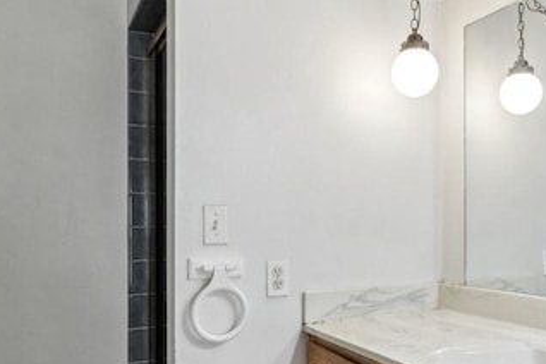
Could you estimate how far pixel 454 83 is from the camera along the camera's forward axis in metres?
1.89

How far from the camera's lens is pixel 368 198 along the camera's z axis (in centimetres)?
177

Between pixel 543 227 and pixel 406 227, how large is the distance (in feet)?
1.58

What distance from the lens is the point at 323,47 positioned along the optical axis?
5.74ft

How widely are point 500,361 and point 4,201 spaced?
2.10m

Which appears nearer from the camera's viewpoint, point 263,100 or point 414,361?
point 414,361

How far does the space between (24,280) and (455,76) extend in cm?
200

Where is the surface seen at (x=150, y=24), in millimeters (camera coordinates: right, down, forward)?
(-534, -711, 2530)

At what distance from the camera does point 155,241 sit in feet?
8.32

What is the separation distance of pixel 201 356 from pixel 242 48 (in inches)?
37.2

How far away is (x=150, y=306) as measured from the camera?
256 cm

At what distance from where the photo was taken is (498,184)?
1727mm

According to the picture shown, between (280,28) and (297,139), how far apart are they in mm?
361

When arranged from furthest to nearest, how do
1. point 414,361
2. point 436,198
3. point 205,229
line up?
point 436,198, point 205,229, point 414,361

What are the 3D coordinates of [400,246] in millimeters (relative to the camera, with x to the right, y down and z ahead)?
(476, 238, 1815)

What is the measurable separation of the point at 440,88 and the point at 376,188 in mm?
496

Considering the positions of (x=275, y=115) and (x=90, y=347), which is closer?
(x=275, y=115)

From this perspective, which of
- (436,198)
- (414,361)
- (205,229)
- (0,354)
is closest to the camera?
(414,361)

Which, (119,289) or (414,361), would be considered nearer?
(414,361)

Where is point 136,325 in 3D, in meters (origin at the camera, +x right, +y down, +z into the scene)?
(-0.62, 0.69, 2.53)

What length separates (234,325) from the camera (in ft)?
5.20

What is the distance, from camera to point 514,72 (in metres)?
1.68

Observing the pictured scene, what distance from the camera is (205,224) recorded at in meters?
1.58
